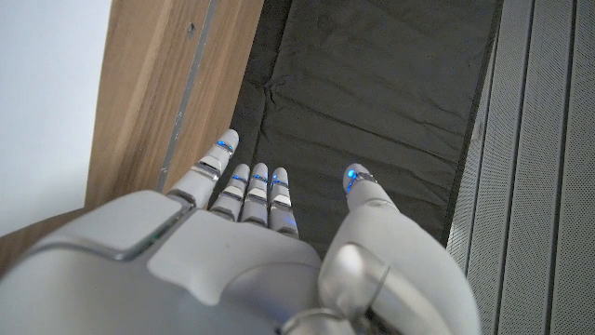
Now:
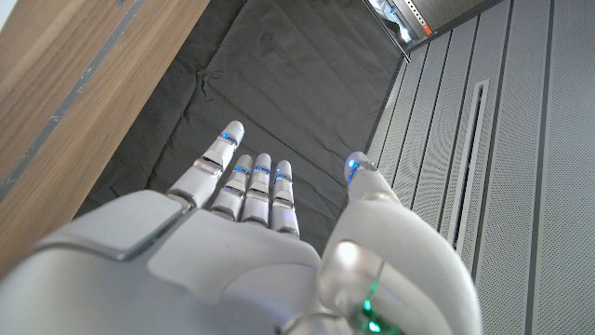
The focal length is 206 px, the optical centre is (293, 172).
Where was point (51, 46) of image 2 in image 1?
[145, 101]
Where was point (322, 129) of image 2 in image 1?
[407, 101]
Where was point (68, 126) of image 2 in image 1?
[175, 173]
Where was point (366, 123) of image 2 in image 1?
[468, 73]
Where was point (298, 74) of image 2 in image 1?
[366, 46]
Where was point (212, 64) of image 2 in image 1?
[275, 71]
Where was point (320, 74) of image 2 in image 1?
[392, 36]
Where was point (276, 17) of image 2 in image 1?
out of view
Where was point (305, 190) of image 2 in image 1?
[400, 177]
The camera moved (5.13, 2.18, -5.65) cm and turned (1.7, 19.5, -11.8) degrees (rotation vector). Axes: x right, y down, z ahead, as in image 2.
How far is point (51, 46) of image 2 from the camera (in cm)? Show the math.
Same point in image 1: (145, 101)
Lens distortion: small, but non-square pixels can throw off triangulation
Depth ≈ 18.5 cm
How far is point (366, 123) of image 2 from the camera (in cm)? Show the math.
Same point in image 1: (468, 73)
Lens distortion: small, but non-square pixels can throw off triangulation
Depth ≈ 103.7 cm
